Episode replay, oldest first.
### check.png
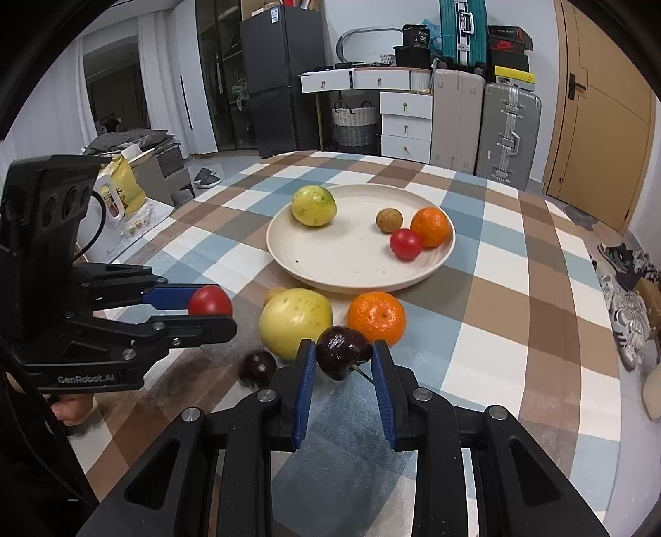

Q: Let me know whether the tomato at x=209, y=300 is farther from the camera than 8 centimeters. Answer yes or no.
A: yes
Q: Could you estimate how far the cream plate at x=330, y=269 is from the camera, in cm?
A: 23.6
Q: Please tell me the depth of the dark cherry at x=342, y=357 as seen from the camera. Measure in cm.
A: 11.2
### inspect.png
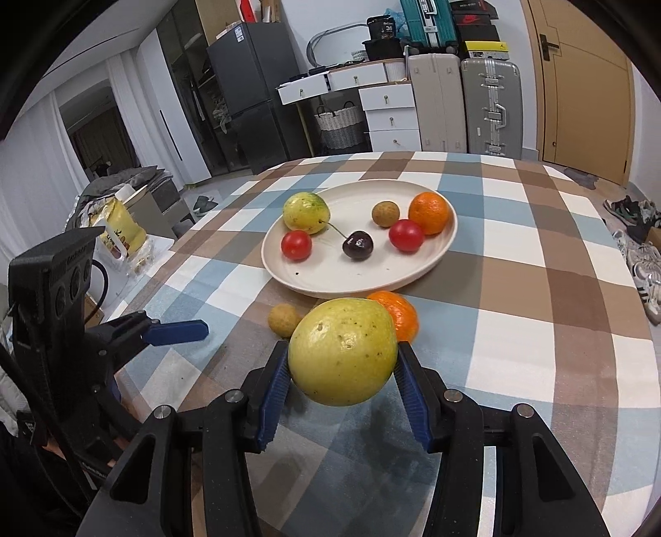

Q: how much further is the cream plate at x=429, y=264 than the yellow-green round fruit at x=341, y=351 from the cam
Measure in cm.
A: 7.7
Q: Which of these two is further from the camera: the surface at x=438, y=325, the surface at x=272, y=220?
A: surface at x=272, y=220
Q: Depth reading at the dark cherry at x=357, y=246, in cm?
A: 21.8
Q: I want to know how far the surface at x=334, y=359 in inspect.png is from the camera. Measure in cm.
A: 9.4
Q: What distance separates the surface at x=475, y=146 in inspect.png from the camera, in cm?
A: 114.7
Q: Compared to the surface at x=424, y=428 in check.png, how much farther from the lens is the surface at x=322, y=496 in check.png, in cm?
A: 4.2
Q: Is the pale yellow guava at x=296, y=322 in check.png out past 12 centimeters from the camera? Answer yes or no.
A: yes
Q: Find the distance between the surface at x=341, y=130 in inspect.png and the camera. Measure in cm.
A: 150.9
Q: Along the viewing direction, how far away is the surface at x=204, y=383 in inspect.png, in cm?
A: 17.8
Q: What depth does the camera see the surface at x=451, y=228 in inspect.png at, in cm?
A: 20.6
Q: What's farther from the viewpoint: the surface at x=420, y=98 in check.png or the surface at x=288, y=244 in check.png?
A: surface at x=420, y=98 in check.png
